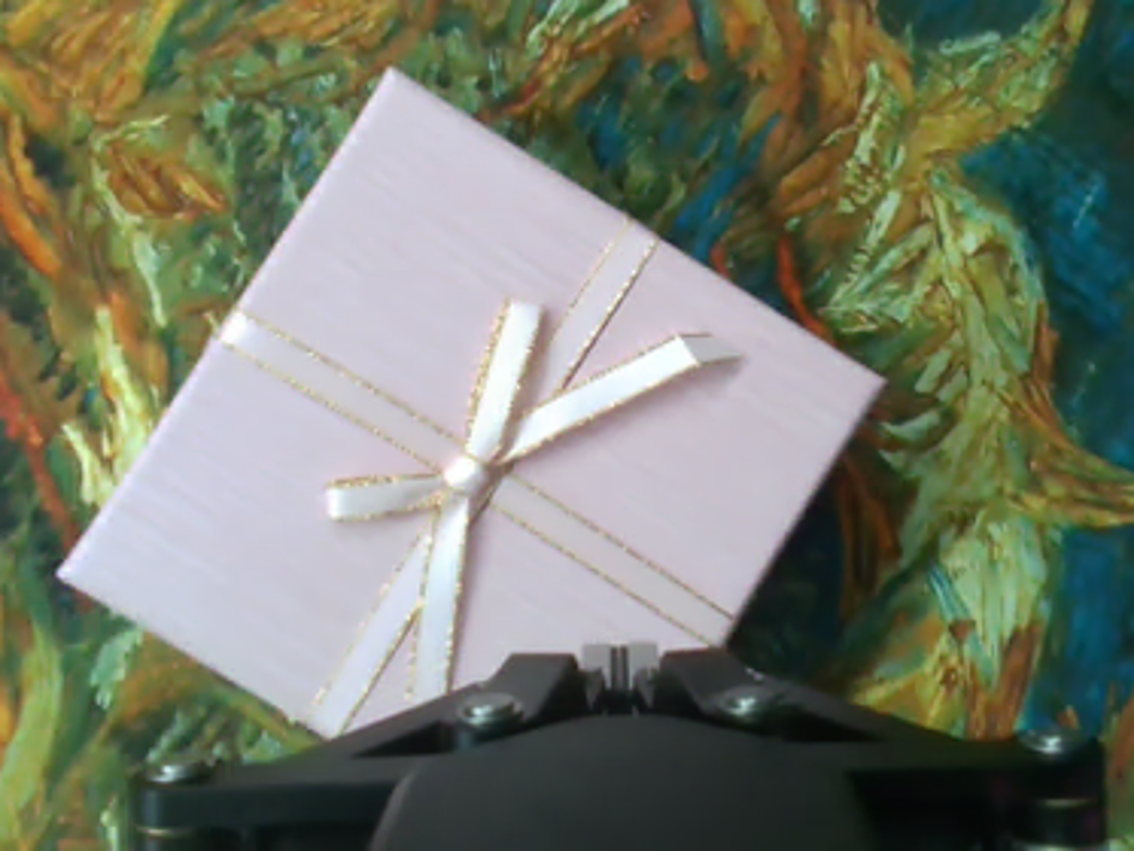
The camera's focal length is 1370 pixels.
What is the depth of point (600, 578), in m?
0.35
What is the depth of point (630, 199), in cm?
42.2
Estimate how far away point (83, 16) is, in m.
0.41
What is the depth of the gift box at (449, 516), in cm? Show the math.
True size ≈ 14.7 cm
Endpoints: (314, 728), (634, 226)
Size in pixels = √((634 - 314)² + (728 - 226)²) = 595 px
Depth = focal length × true size / size in pixels = 1370 × 14.7 / 595 = 33.8 cm
